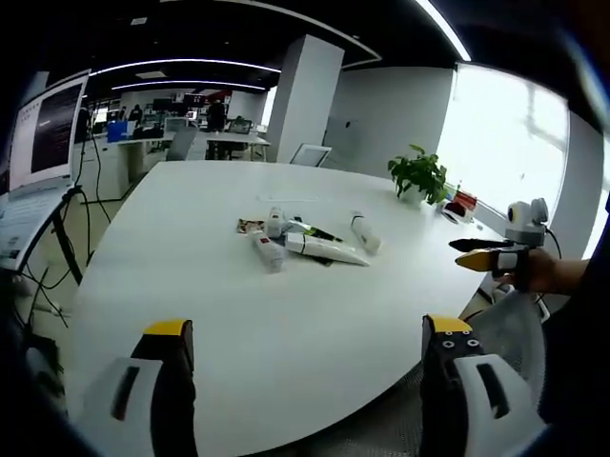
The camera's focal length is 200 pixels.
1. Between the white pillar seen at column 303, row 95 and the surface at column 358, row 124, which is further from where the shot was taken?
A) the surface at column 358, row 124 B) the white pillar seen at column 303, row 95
A)
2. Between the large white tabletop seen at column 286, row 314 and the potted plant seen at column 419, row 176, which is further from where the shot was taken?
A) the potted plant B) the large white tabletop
A)
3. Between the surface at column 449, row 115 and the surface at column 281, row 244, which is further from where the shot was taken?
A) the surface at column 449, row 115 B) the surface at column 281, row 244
A)
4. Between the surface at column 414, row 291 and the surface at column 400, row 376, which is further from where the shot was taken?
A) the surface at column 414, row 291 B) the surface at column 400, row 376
A)
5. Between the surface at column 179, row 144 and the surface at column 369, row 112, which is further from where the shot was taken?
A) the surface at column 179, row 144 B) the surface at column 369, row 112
B)
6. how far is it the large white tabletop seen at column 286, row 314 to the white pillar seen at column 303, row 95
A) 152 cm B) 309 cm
B)
